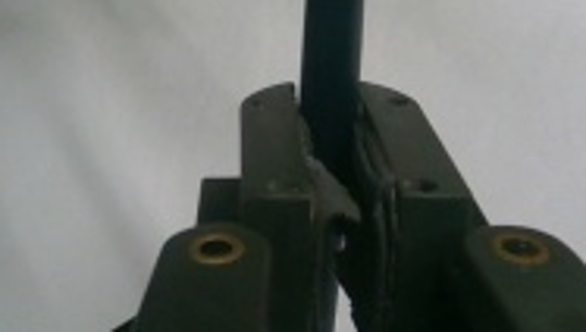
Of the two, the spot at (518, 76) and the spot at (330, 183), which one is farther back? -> the spot at (518, 76)
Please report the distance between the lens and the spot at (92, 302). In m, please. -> 0.201 m
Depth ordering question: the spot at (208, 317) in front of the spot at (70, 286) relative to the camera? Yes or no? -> yes
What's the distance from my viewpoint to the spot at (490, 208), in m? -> 0.210 m
